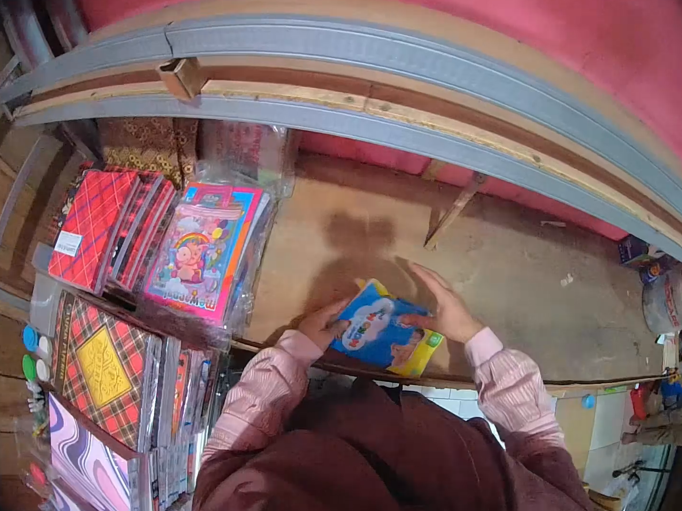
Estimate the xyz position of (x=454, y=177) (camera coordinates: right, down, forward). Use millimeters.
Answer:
(291, -204, 698)

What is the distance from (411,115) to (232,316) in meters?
0.476

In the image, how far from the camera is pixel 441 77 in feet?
0.534

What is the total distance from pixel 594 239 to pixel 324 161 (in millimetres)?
890

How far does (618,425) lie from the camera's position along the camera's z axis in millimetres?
997

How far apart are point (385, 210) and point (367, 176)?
0.331 ft

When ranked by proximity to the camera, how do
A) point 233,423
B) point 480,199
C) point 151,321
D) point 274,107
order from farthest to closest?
1. point 480,199
2. point 151,321
3. point 233,423
4. point 274,107

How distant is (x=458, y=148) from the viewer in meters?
0.231

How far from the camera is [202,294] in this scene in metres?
0.520

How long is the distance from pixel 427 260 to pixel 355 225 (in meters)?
0.182

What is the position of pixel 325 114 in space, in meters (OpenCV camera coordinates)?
(-0.016, -0.121, 0.232)

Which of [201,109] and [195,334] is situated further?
[195,334]

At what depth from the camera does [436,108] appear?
0.763 ft

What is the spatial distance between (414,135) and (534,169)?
119 millimetres

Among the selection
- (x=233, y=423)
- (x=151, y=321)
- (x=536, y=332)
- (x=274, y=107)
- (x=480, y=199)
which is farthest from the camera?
(x=480, y=199)

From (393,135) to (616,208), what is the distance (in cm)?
27.6

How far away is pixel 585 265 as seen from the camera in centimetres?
65.5

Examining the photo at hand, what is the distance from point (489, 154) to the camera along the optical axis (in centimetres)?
22.5

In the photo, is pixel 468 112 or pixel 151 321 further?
pixel 151 321

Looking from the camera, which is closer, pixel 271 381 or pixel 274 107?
pixel 274 107

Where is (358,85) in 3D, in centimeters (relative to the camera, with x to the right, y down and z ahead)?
(1.3, -15.5, 23.5)

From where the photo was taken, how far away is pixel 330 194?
690 mm

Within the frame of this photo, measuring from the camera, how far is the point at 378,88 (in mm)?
232
